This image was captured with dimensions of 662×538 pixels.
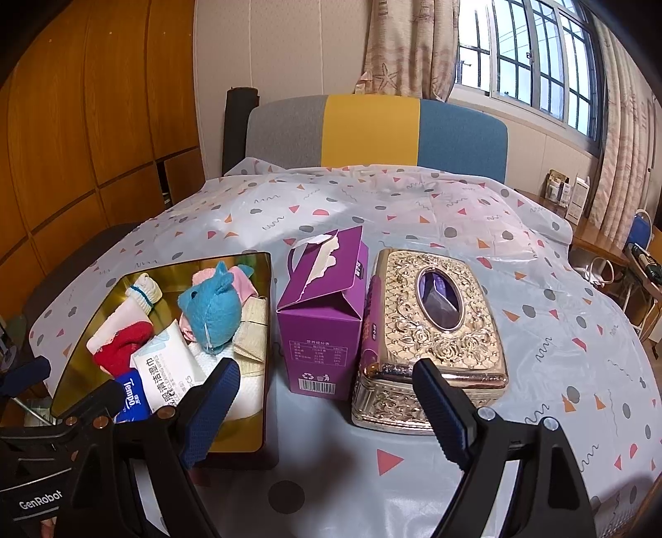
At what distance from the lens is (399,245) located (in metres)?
0.490

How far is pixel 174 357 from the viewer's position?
0.725ft

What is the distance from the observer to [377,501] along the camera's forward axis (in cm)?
15.7

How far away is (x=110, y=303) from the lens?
0.301m

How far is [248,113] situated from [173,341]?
1239 millimetres

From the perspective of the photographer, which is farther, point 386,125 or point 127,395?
point 386,125

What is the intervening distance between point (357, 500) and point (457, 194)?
0.722 meters

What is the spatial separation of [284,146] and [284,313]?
102.5 cm

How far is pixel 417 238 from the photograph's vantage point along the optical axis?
51.7cm

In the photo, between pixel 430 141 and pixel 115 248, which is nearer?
pixel 115 248

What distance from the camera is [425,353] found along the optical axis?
0.544 ft

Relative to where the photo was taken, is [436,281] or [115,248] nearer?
[436,281]

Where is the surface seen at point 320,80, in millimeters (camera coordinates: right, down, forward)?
(-27, -1040, 959)

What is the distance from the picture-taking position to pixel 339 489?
16.9 cm

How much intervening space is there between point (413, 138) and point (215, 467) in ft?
3.535

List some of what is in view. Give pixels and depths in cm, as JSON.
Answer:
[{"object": "patterned tablecloth", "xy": [413, 198], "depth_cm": 68.0}, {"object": "purple carton", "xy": [325, 314], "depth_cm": 17.5}, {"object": "ornate gold tissue box", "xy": [435, 331], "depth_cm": 18.0}]

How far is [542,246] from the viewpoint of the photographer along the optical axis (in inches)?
19.00

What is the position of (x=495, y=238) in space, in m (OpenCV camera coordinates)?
(0.384, -0.114, 0.474)
